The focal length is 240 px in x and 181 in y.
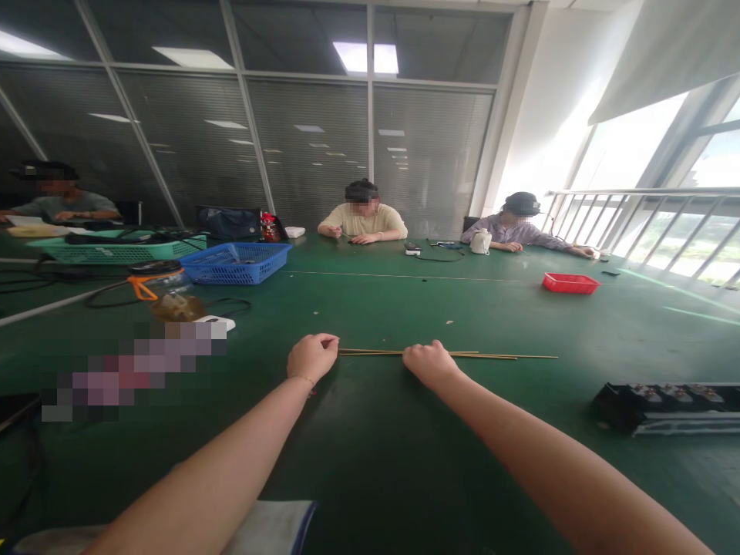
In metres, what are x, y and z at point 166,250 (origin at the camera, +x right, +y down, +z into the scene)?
(-0.719, -0.130, 1.015)

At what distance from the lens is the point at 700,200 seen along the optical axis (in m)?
0.958

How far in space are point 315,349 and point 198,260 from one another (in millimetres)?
781

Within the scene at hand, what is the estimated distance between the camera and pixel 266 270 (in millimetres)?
865

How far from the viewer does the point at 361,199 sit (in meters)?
1.529

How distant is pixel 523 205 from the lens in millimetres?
1310

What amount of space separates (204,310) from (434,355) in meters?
0.527

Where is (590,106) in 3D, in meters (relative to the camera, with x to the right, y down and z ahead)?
(1.720, -1.781, 1.669)

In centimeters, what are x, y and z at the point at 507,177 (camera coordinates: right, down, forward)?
(134.6, -129.9, 219.3)

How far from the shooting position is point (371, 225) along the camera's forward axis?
5.689 feet

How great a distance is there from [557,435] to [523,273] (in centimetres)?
90.7

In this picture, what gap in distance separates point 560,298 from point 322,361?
74.0cm

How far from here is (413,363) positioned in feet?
1.187

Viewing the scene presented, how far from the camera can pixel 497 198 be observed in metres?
2.287

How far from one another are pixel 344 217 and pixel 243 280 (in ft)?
3.530

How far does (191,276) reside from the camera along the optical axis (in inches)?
33.99

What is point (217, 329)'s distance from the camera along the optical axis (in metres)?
0.494

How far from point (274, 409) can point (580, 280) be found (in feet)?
3.203
